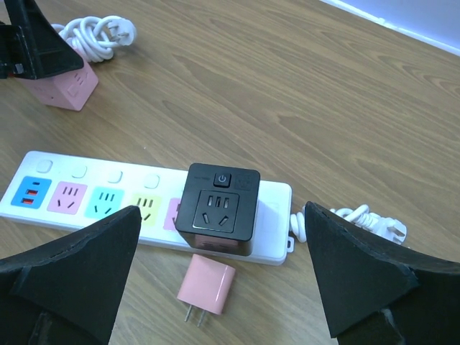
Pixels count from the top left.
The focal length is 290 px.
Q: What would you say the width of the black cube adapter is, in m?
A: 0.059 m, roughly.
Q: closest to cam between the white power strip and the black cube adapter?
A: The black cube adapter is in front.
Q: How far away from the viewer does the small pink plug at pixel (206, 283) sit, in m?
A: It's roughly 0.251 m from the lens.
